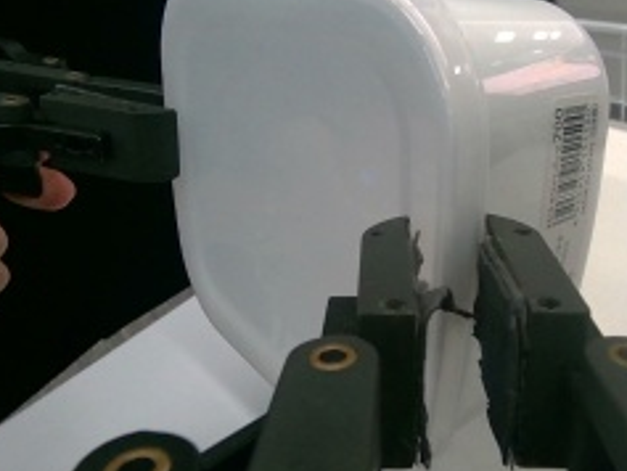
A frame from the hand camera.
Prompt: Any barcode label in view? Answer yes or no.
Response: yes

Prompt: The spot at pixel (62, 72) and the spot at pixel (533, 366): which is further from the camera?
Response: the spot at pixel (62, 72)

